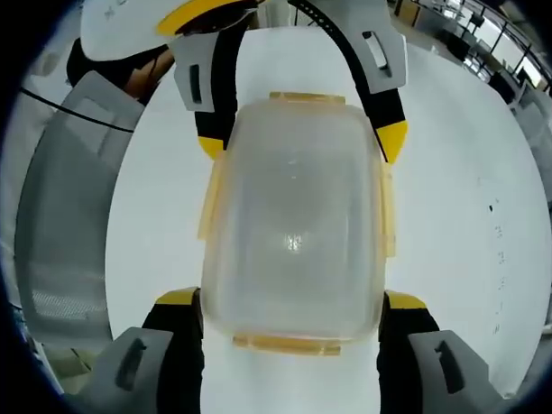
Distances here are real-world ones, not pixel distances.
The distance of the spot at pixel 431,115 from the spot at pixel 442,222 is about 0.18 meters.
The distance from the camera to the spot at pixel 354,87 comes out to 0.23 meters.
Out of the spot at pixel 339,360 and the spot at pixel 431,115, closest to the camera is the spot at pixel 339,360.
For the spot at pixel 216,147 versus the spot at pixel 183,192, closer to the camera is the spot at pixel 216,147.
